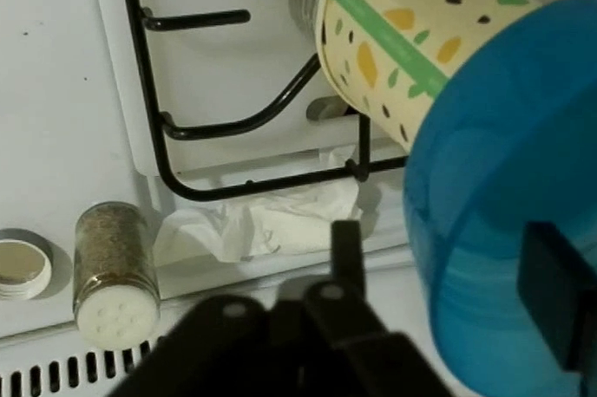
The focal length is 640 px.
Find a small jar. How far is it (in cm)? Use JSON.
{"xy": [114, 265], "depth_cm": 32.8}
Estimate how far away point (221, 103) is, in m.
0.372
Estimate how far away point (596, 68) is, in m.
0.126
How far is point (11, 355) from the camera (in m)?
0.395
